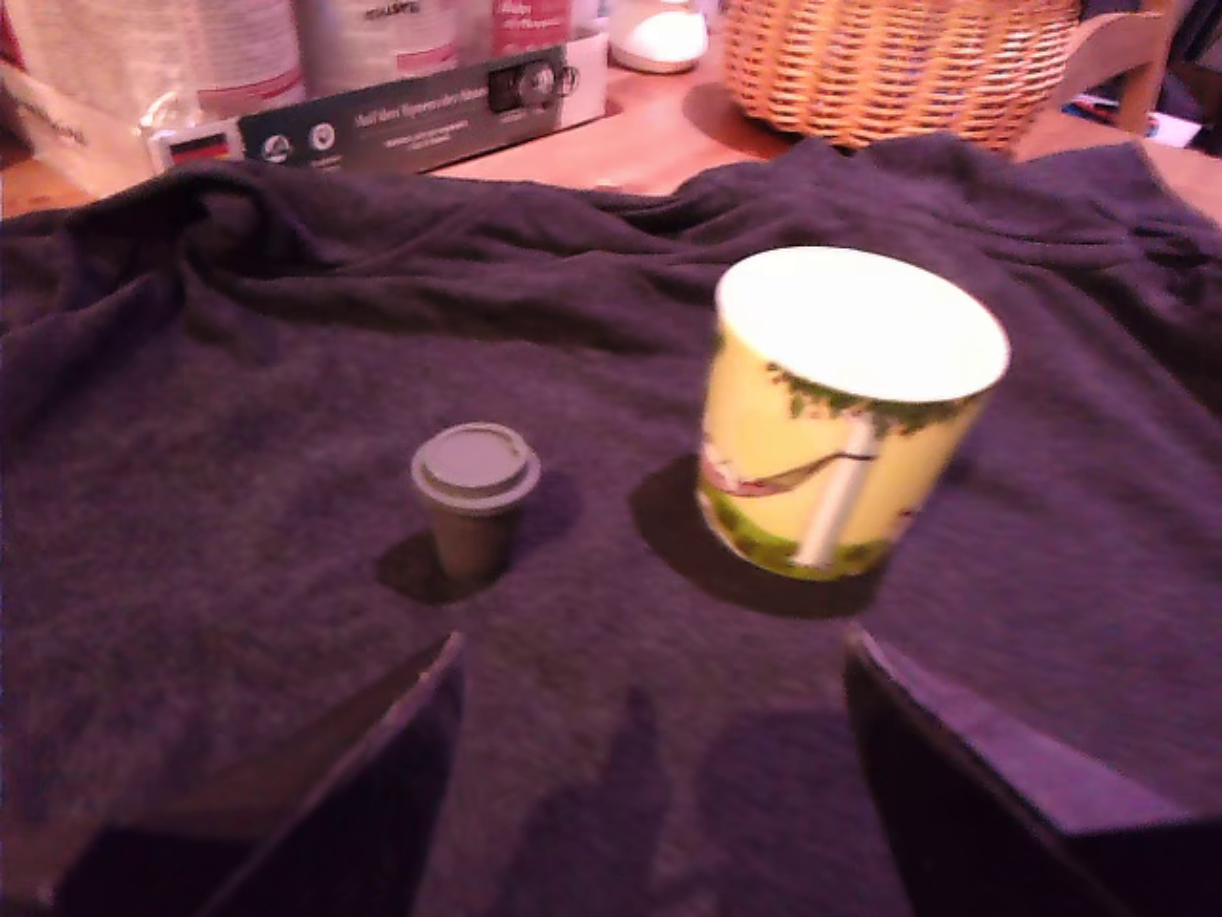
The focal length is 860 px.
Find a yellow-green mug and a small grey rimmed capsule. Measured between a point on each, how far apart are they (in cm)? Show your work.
Yellow-green mug: at (854, 367), depth: about 23.4 cm
Small grey rimmed capsule: at (478, 469), depth: about 24.3 cm
Gap in the image plane: about 10.7 cm
Depth gap = 24.3 - 23.4 = 0.9 cm
Total distance = sqrt(gap in the image plane^2 + depth gap^2) = sqrt(10.7^2 + 0.9^2) = 10.7 cm
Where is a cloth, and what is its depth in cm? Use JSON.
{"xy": [239, 342], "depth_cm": 34.3}
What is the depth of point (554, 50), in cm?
52.9
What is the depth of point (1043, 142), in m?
0.642
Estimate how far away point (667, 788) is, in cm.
21.4
